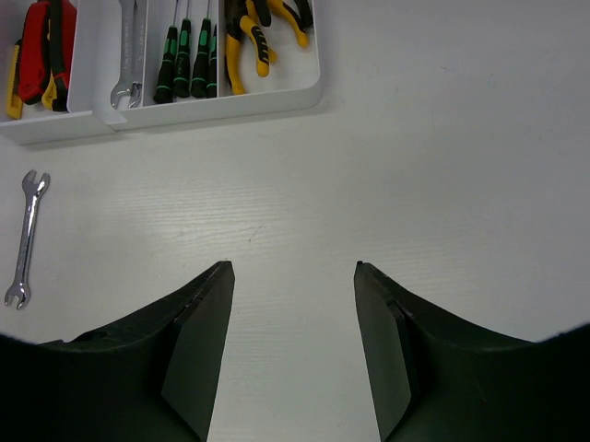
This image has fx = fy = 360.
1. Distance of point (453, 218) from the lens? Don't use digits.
thirty-three centimetres
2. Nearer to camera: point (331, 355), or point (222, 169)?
point (331, 355)
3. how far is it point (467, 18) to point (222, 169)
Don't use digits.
thirty centimetres
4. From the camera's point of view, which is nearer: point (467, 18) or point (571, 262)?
point (571, 262)
